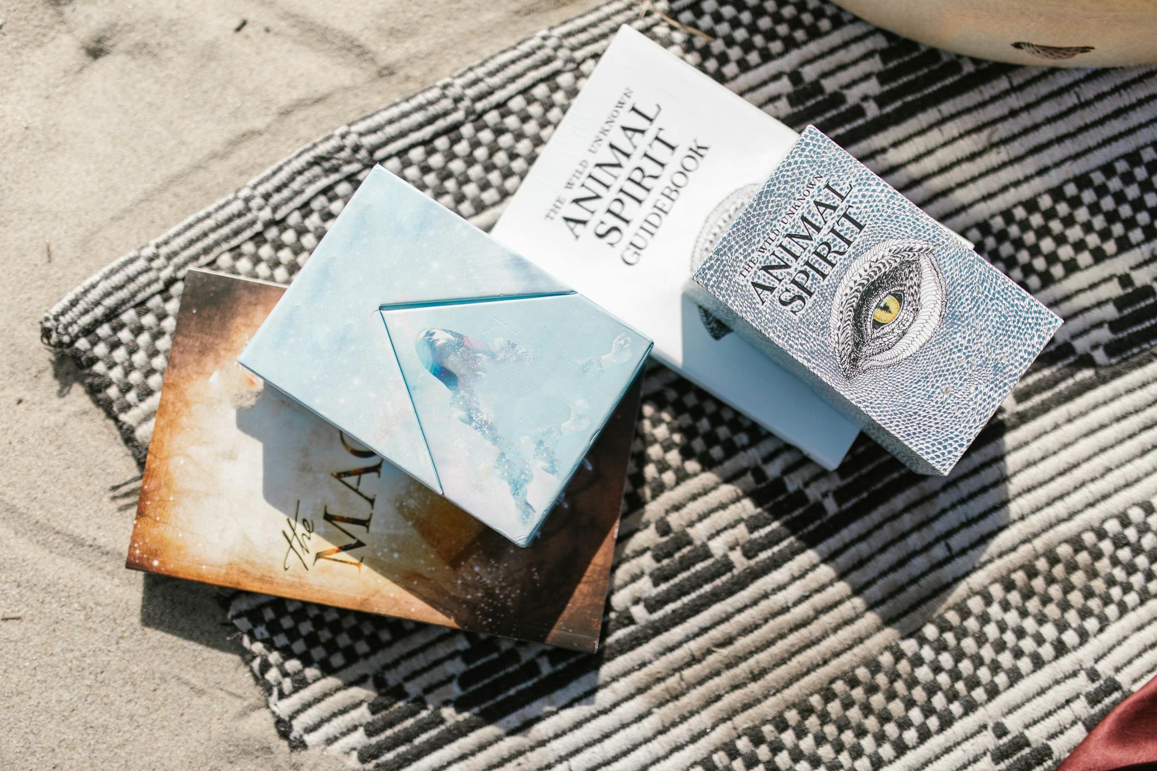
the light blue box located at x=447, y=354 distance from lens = 355 mm
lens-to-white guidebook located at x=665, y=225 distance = 410 mm
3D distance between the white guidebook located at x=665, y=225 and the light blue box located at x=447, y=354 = 122 mm
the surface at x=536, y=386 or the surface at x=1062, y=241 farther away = The surface at x=1062, y=241
